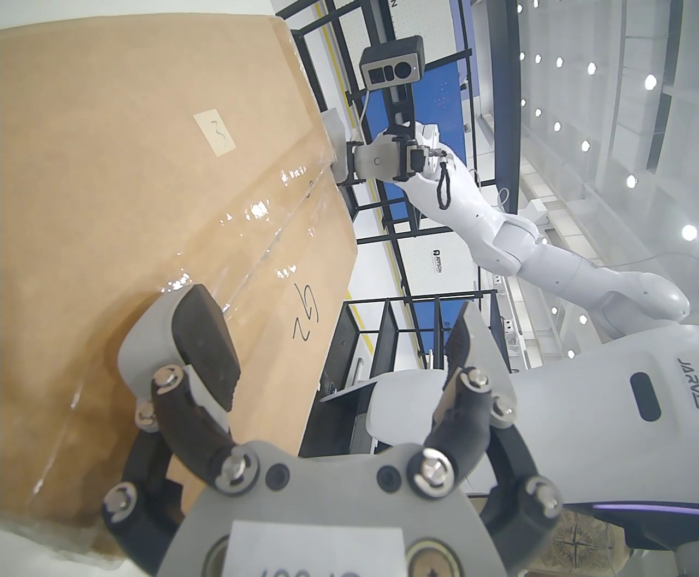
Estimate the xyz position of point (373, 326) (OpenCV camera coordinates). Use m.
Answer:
(0.394, 0.335, 2.649)

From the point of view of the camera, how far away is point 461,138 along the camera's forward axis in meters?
2.503

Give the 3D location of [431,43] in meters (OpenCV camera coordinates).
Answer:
(0.800, -2.058, 2.023)

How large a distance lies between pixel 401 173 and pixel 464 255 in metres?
3.252

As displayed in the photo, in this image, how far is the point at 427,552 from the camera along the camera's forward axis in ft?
0.151

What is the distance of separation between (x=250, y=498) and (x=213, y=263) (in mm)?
101

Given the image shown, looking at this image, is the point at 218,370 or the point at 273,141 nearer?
the point at 218,370

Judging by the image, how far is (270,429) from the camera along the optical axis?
0.509 feet

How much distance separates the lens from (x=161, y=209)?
10.2 centimetres

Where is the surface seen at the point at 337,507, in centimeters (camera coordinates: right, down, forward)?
(0.1, 4.5, 5.3)

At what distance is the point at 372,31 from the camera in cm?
67.4

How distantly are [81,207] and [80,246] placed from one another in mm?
12

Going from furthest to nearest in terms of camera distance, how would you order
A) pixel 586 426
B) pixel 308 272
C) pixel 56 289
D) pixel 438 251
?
pixel 438 251 > pixel 586 426 > pixel 308 272 > pixel 56 289

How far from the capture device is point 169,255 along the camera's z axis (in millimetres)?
104

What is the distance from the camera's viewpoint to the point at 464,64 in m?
2.087

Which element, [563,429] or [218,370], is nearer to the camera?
[218,370]

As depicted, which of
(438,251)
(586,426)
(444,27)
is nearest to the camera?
(586,426)

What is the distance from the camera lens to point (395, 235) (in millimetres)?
1093

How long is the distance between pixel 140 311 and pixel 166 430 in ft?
0.161

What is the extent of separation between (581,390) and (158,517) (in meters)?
0.525

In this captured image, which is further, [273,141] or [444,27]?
[444,27]

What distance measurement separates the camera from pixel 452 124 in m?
2.434

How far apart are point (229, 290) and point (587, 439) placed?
0.490 m
